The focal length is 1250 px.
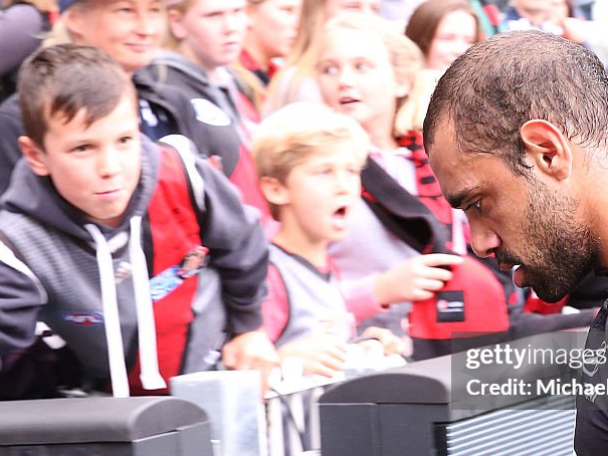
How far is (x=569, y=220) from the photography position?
1.77m

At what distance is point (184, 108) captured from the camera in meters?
4.09

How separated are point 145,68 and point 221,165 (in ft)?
1.44

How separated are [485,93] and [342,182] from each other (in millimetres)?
2072

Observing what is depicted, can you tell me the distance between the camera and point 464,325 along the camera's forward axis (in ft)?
11.0

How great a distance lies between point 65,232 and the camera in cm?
300

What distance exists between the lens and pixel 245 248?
3246mm

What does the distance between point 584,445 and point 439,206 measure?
2.51m

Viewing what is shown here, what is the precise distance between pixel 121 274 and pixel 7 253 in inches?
12.9

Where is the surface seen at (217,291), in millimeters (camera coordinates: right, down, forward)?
(-224, 166, 3269)

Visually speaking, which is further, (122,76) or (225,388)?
(122,76)

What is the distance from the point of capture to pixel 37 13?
4472 mm

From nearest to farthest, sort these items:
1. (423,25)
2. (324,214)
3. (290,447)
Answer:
(290,447)
(324,214)
(423,25)

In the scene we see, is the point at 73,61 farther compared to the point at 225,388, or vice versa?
the point at 73,61

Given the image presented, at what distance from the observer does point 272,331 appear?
3712mm

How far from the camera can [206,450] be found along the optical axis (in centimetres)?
207

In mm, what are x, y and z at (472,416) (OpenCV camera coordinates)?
(314, 351, 2320)

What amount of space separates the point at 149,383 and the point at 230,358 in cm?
23

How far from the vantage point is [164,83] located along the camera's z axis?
13.9 ft

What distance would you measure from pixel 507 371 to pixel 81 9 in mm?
2146

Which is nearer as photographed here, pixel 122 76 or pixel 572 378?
pixel 572 378

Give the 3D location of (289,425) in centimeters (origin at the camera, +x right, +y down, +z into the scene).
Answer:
(-3, 40, 257)

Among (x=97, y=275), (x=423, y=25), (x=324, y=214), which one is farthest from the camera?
(x=423, y=25)
